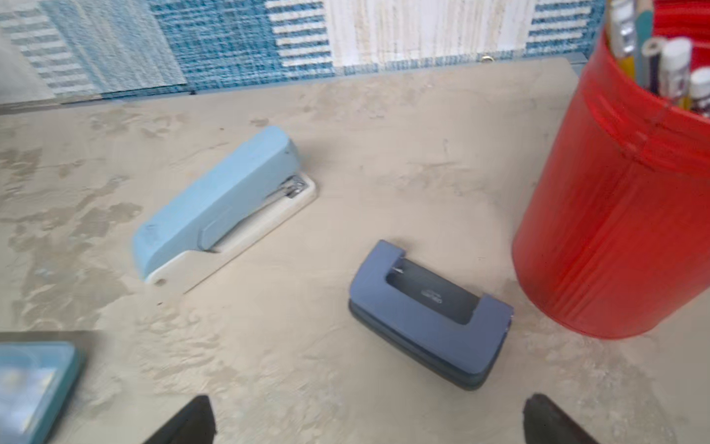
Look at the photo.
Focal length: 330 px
In this photo, does point x=652, y=243 lie less than 8.9 cm from the point the shot was taken from?
no
What distance is there between point x=652, y=243 and point x=456, y=381? A rough figure will do. Tell me briefly.
Somewhere around 13 cm.
how far away is point x=236, y=435 from the camera in this shot
A rough figure will do. Tell me briefly.
About 22 cm.
